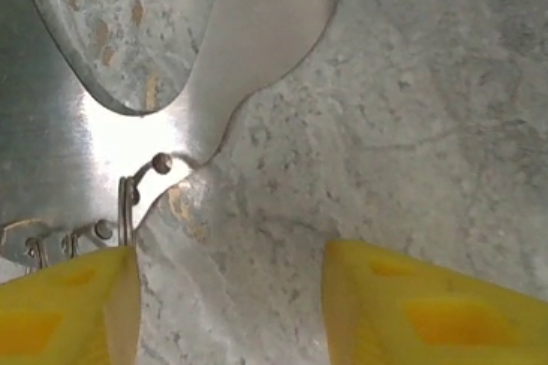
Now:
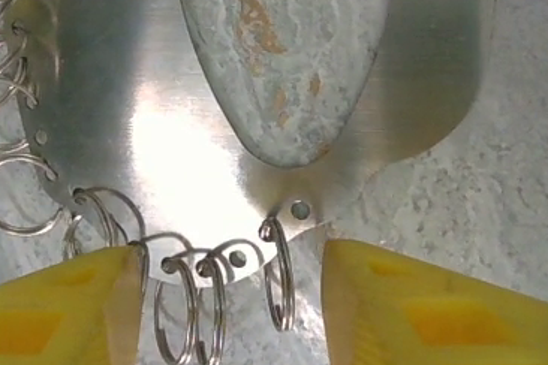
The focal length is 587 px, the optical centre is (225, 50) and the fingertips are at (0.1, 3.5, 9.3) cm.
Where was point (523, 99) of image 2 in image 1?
[356, 2]
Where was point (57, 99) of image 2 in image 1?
out of view
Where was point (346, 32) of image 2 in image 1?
out of view
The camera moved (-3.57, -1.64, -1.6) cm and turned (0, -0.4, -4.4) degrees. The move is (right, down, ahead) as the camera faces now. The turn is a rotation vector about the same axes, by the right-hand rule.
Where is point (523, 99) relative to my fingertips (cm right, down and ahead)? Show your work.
Same point in image 1: (356, 2)
Lens distortion: small
Without the rotation = (356, 2) rotated by (0, 0.4, 4.4) degrees = (364, 12)
Shift in x = 364 - 523 = -159 px
Pixels from centre = 364 - 225 = 139 px
Depth = (focal length * move right - pixels from centre * move ahead) / shift = (587 * (-3.57) - 139 * (-1.6)) / (-159) = (-2095.59 - (-222.4)) / (-159) = -1873.19 / (-159) = 11.8 cm
Right of the camera = (x - centre x) * depth / focal length = (523 - 225) * 11.8 / 587 = 6.0 cm
Down from the camera = (y - centre y) * depth / focal length = (99 - 50) * 11.8 / 587 = 1.0 cm
From the fingertips = (right, down, depth) - fingertips = (6.0, 1.0, 11.8) - (0.1, 3.5, 9.3) = (5.9, -2.5, 2.5) cm
Is that point where the fingertips would close? no
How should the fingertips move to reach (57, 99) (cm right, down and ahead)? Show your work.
Same point in image 1: out of view, so can't triangulate
Estimated depth ≈ 15.2 cm
Right of the camera = (x - centre x) * depth / focal length = (57 - 225) * 15.2 / 587 = -4.4 cm
Down from the camera = (y - centre y) * depth / focal length = (99 - 50) * 15.2 / 587 = 1.3 cm
From the fingertips = (right, down, depth) - fingertips = (-4.4, 1.3, 15.2) - (0.1, 3.5, 9.3) = (-4.5, -2.2, 5.9) cm
Is that point where the fingertips would close? no
